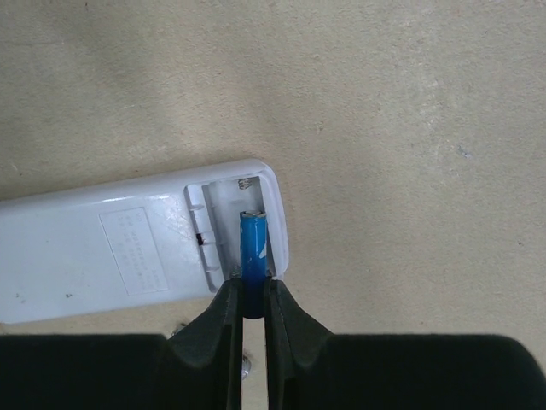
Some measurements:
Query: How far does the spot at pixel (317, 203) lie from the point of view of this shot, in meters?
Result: It's about 0.160 m away.
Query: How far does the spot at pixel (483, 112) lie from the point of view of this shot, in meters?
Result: It's about 0.148 m away.
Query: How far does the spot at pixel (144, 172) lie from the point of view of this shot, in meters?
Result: It's about 0.151 m away.
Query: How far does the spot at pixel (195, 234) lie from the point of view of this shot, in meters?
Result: It's about 0.145 m away.
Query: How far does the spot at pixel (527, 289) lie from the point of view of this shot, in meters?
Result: It's about 0.181 m away.
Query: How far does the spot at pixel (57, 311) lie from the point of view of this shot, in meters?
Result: It's about 0.154 m away.
